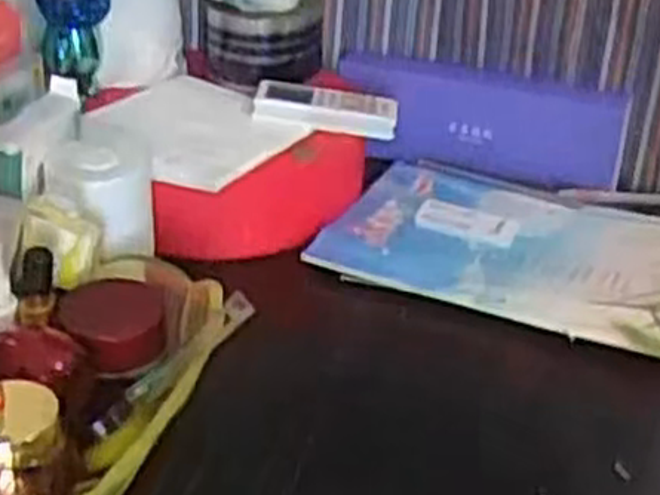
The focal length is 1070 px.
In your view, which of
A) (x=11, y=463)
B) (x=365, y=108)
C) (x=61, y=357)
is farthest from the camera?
(x=365, y=108)

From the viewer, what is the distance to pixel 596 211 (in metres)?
0.939

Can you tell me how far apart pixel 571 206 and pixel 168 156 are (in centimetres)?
36.1

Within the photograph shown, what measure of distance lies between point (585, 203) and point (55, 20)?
480mm

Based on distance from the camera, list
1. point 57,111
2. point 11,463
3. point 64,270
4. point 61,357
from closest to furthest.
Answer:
point 11,463 < point 61,357 < point 64,270 < point 57,111

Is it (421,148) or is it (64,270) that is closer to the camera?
(64,270)

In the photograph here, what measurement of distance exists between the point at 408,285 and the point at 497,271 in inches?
2.79

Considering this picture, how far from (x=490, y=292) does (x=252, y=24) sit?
31.1 centimetres

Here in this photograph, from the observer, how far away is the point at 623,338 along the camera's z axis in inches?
30.43

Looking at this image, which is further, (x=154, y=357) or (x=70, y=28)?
(x=70, y=28)

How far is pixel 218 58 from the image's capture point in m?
0.937

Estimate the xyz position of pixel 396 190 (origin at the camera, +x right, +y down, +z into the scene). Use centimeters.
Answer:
(5.9, -5.0, 94.8)

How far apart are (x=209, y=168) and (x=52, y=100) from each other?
130 mm

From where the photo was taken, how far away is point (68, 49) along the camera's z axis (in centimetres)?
89.3

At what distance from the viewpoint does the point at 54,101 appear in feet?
2.670

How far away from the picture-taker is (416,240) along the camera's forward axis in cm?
88.4

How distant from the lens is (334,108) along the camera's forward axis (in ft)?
2.919

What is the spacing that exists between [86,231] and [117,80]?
0.864 feet

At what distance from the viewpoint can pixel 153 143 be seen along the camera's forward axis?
2.698 ft

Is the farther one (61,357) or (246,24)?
(246,24)

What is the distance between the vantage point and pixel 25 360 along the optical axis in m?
0.644

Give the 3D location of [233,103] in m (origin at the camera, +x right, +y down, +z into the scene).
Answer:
(-0.082, -0.124, 0.914)

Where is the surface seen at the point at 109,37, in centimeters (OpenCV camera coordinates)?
(-18.8, -17.8, 90.5)
